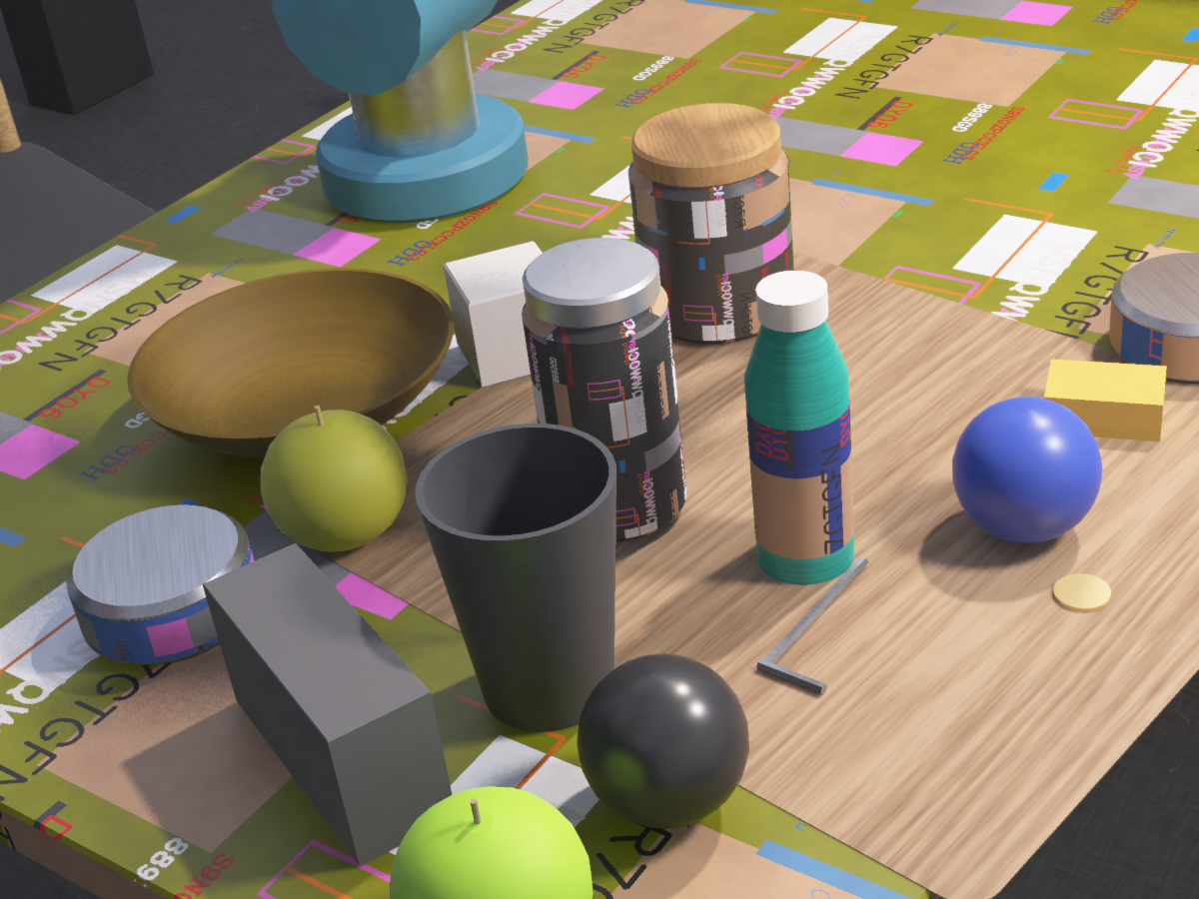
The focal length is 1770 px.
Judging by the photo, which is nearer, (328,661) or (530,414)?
(328,661)

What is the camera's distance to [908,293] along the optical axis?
1.020 m

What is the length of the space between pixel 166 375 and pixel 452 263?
170 millimetres

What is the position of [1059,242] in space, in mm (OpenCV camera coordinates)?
(273, -123, 1052)

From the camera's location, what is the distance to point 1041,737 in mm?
712

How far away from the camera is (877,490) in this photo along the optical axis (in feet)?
2.832

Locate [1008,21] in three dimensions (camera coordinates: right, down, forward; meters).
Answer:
(0.311, -0.326, 1.347)

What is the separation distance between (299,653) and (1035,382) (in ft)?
1.414

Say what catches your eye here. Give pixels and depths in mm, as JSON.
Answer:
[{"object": "block", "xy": [491, 311], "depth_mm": 958}, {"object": "can", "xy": [154, 582], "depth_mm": 805}]

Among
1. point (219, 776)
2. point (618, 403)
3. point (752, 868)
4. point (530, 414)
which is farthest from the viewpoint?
point (530, 414)

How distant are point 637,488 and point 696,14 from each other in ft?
2.321

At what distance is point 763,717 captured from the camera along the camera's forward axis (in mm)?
739

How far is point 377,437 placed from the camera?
84.7cm

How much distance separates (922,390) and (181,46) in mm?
2861

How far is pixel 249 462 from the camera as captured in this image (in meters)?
0.945

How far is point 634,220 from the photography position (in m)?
0.981

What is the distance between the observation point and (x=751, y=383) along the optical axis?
76.5 centimetres

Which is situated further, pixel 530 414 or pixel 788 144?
pixel 788 144
